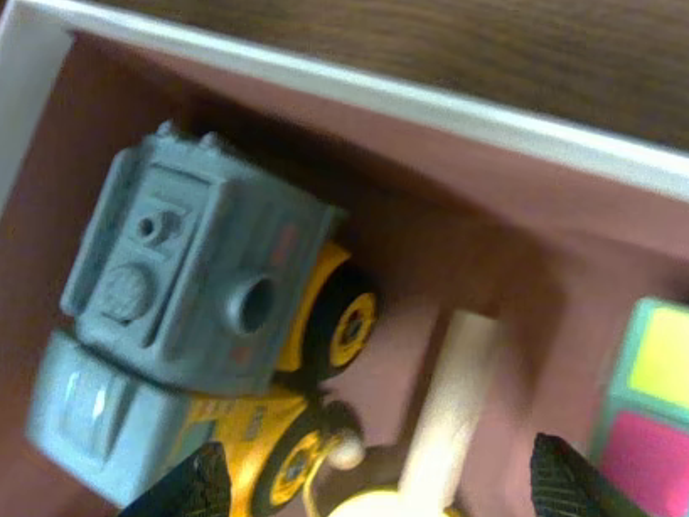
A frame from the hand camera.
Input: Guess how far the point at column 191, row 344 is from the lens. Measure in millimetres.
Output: 117 millimetres.
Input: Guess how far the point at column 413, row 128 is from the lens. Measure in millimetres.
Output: 91 millimetres.
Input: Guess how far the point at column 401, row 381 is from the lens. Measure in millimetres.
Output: 166 millimetres.
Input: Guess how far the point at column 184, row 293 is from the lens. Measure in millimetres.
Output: 114 millimetres.
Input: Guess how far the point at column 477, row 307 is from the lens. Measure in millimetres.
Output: 161 millimetres.
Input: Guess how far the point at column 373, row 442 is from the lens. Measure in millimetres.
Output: 167 millimetres.
